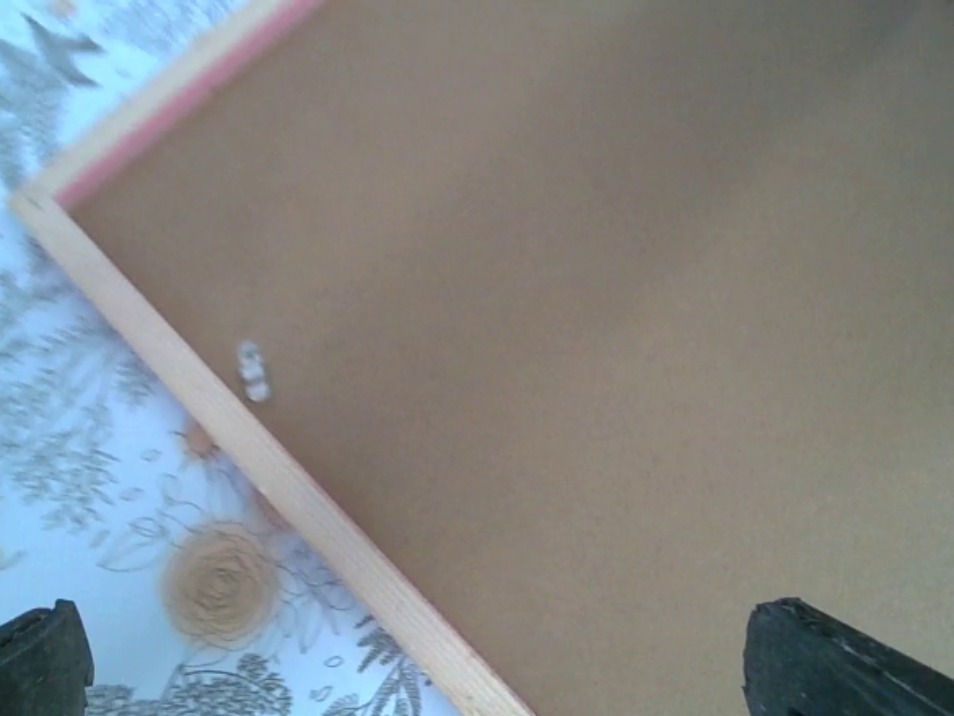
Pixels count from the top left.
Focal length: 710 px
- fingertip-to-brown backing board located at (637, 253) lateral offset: right 8.2 centimeters
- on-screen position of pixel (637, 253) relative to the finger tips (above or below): above
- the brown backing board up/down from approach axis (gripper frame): up 0.9 centimeters
